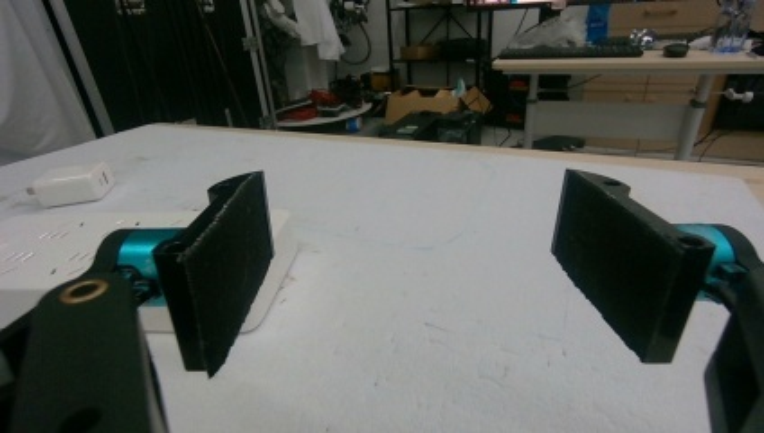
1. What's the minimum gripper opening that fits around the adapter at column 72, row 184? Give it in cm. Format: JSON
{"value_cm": 4}
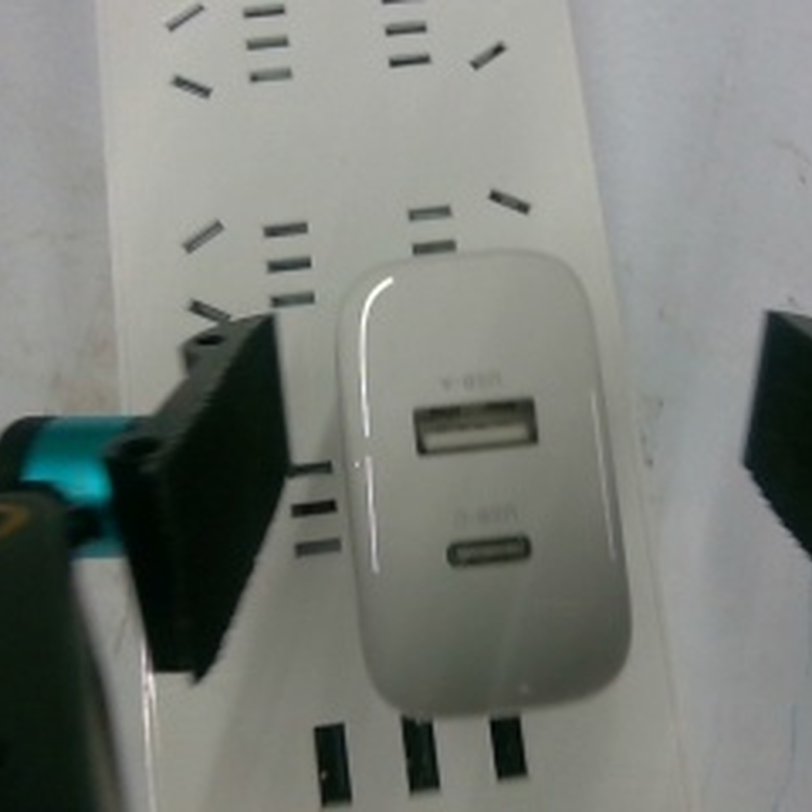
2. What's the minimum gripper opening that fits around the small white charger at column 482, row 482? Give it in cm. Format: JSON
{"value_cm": 3}
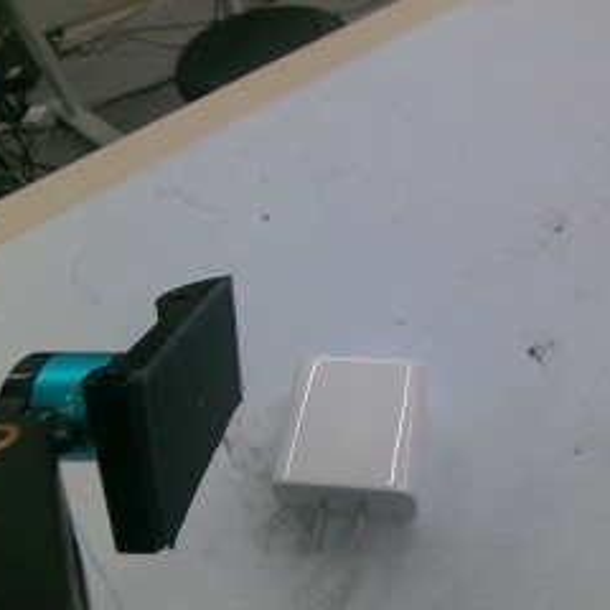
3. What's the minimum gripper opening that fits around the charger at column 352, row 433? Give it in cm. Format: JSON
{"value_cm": 4}
